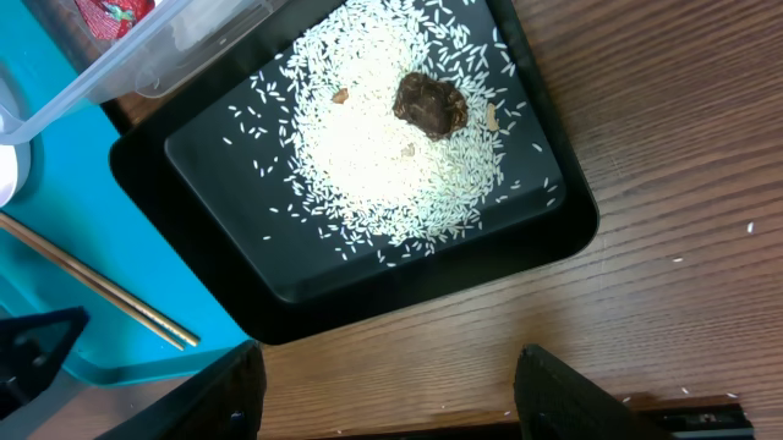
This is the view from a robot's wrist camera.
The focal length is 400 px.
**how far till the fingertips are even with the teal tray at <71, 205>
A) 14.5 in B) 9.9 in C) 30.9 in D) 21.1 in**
B

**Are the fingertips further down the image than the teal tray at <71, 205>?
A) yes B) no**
A

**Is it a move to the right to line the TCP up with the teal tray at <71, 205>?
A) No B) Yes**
A

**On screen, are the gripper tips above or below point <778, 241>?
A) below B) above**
A

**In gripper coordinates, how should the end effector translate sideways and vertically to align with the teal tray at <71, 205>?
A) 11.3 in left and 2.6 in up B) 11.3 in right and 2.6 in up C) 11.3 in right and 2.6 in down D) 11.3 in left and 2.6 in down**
D

